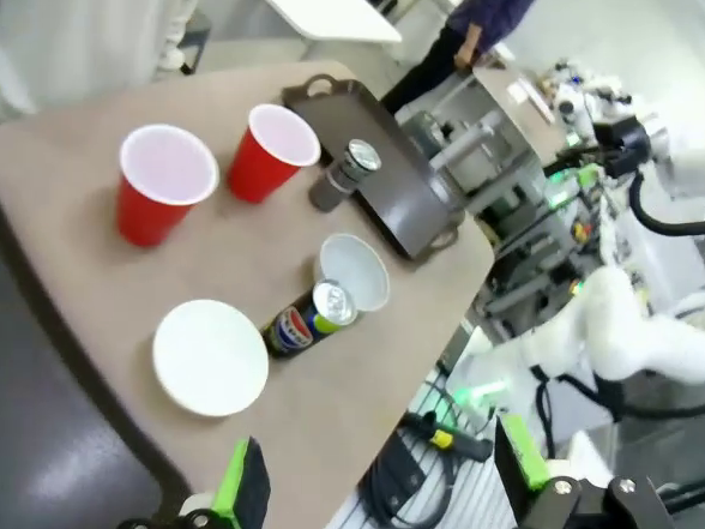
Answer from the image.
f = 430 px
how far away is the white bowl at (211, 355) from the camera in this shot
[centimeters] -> Around 39 centimeters.
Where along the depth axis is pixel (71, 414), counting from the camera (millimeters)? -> Roughly 309 millimeters from the viewpoint.
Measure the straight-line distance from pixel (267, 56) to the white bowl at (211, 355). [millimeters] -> Roughly 2360 millimeters.
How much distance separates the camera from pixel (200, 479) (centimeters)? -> That's 36 centimeters.
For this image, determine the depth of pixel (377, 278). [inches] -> Approximately 24 inches.
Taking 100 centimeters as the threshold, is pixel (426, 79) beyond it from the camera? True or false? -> true
